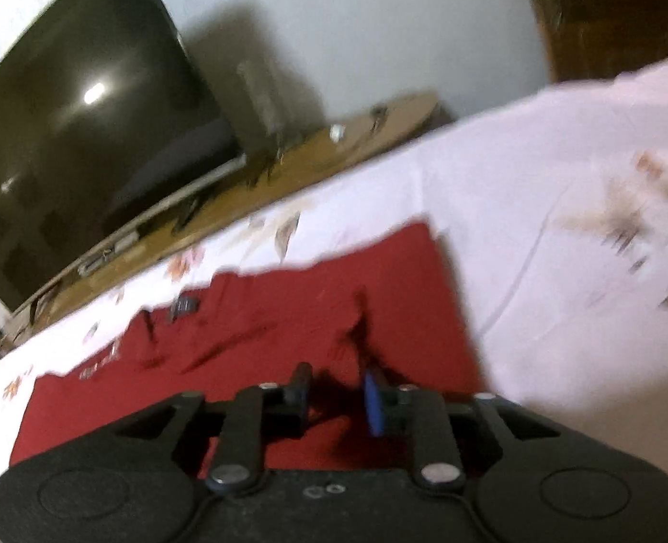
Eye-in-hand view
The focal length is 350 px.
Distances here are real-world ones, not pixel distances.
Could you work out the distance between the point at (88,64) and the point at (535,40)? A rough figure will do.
125 centimetres.

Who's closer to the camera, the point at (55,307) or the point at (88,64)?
The point at (88,64).

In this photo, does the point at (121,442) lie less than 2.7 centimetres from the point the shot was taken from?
No.

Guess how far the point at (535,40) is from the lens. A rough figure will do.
83 centimetres.

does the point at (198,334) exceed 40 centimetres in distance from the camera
No.

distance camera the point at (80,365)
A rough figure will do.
31 centimetres.

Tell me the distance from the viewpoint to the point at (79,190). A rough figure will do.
78 centimetres.

